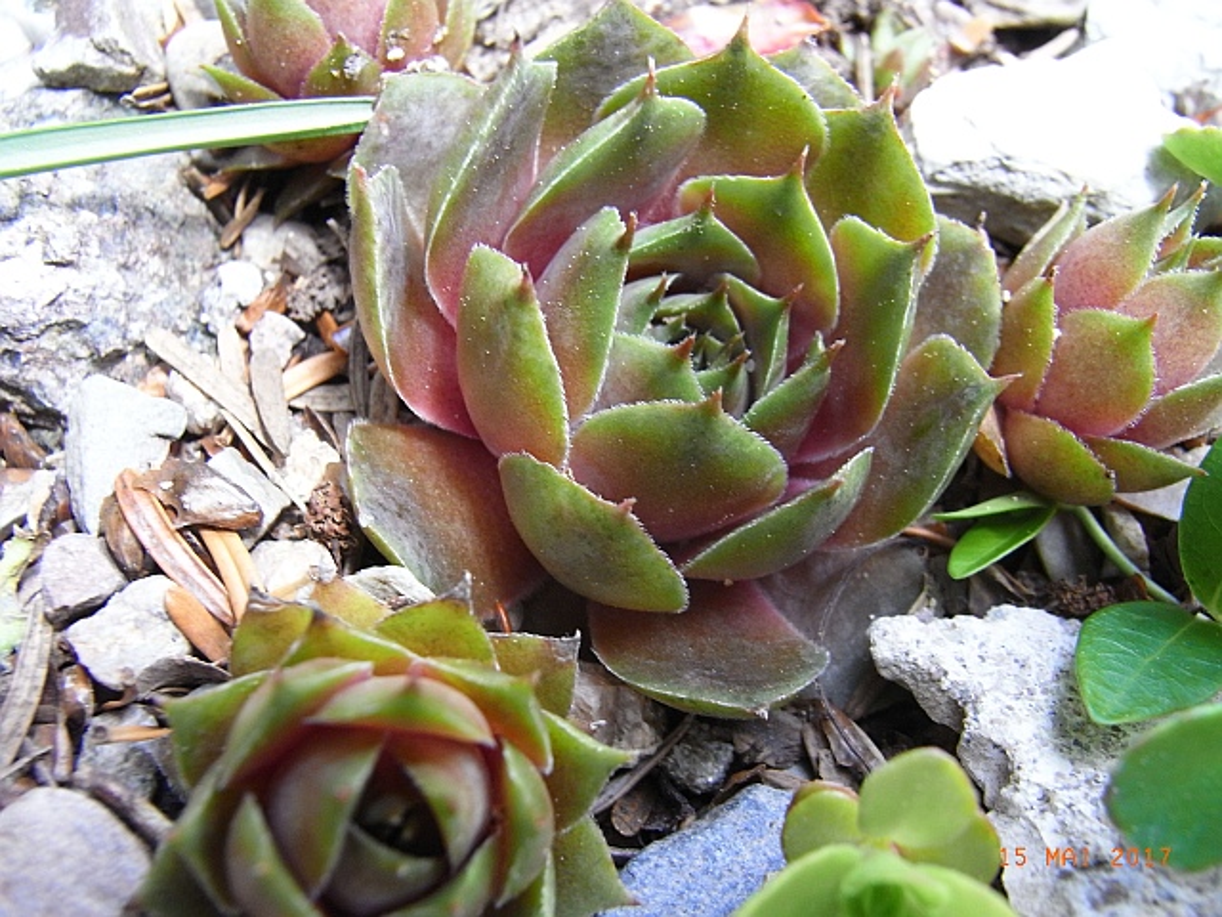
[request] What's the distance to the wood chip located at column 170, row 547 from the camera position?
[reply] about 205 millimeters
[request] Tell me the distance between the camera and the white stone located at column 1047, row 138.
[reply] about 246 millimeters
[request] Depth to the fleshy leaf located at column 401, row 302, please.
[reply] about 203 millimeters
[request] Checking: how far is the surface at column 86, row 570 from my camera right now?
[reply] about 201 millimeters
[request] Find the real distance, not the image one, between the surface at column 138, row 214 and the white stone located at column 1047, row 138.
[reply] about 137 millimeters
